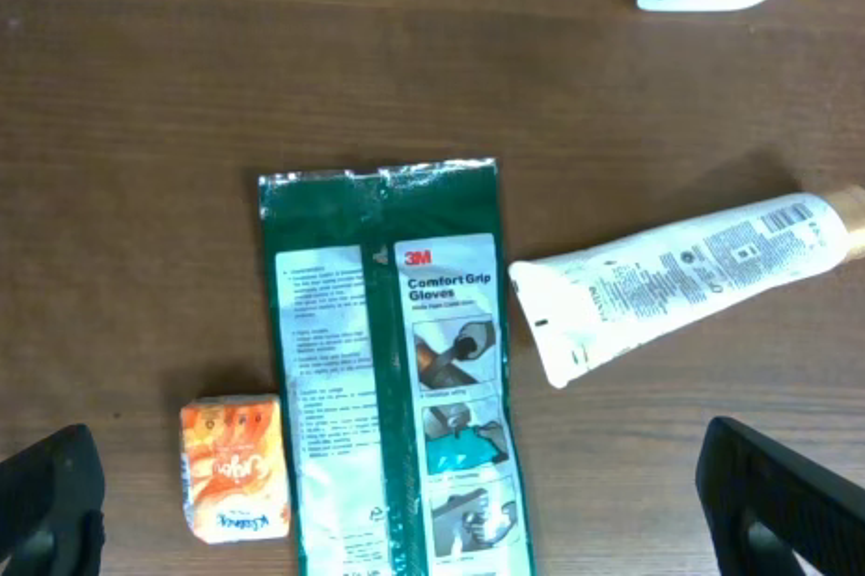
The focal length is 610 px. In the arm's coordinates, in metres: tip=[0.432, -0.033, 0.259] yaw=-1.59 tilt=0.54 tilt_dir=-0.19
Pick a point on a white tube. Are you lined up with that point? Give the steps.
White tube: at (612, 295)
Where the gripper would land: (357, 334)
Offset right in the picture ≈ 0.148 m
Offset up in the picture ≈ 0.024 m
Picture right, in the arm's axes = (cos(yaw), sin(yaw)) = (cos(-1.59), sin(-1.59)) = (-0.019, -1.000)
Picture up, in the arm's axes = (-sin(yaw), cos(yaw)) = (1.000, -0.019)
Move = offset right × picture right + offset up × picture up = 0.148 × (-0.019, -1.000) + 0.024 × (1.000, -0.019) = (0.021, -0.148) m
New position = tip + move = (0.432, -0.033) + (0.021, -0.148) = (0.453, -0.181) m
Length of the move = √(0.021² + (-0.148)²) = 0.149 m
Lined up (within 0.02 m)? 0.149 ≥ 0.02, so no
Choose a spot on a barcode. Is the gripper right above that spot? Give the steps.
Barcode: at (789, 215)
Where the gripper would land: (357, 334)
Offset right in the picture ≈ 0.253 m
Offset up in the picture ≈ 0.073 m
Picture right, in the arm's axes = (cos(yaw), sin(yaw)) = (cos(-1.59), sin(-1.59)) = (-0.019, -1.000)
Picture up, in the arm's axes = (-sin(yaw), cos(yaw)) = (1.000, -0.019)
Move = offset right × picture right + offset up × picture up = 0.253 × (-0.019, -1.000) + 0.073 × (1.000, -0.019) = (0.068, -0.254) m
New position = tip + move = (0.432, -0.033) + (0.068, -0.254) = (0.500, -0.287) m
Length of the move = √(0.068² + (-0.254)²) = 0.263 m
Lined up (within 0.02 m)? 0.263 ≥ 0.02, so no
